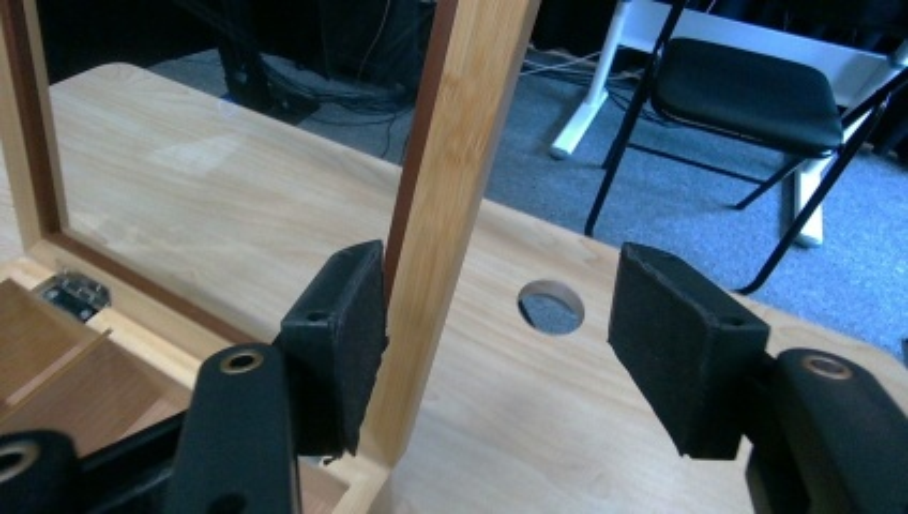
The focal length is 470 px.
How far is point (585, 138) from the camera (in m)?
1.55
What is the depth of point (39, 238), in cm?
23.3
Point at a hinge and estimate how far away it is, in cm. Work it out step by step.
Pixel: (71, 290)
Edges: (66, 309), (85, 276)
Apparent span = √((85 - 66)² + (309 - 276)²) = 38 px
Actual span ≈ 1.8 cm
Distance = focal length × actual span / apparent span = 470 × 1.8 / 38 = 22.3 cm
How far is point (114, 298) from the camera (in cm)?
22.3
